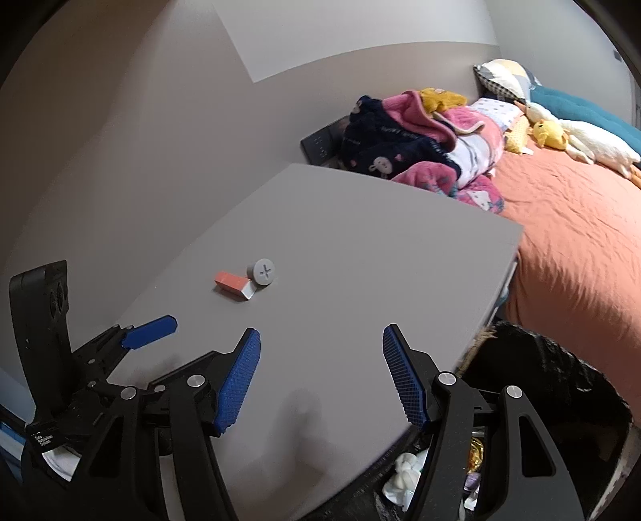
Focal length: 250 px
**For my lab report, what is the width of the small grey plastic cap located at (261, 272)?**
1.3 in

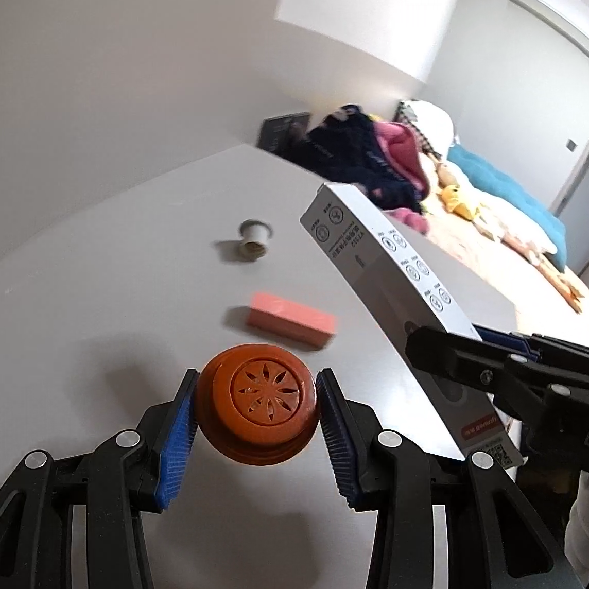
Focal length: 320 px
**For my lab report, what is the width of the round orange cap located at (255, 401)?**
1.5 in

